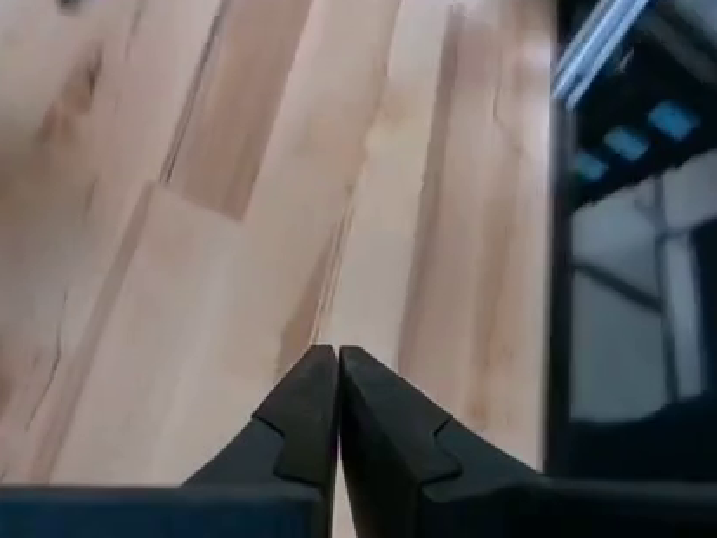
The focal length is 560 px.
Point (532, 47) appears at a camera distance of 408 mm.
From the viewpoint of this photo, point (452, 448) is 67 mm away.
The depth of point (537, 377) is 308 mm.
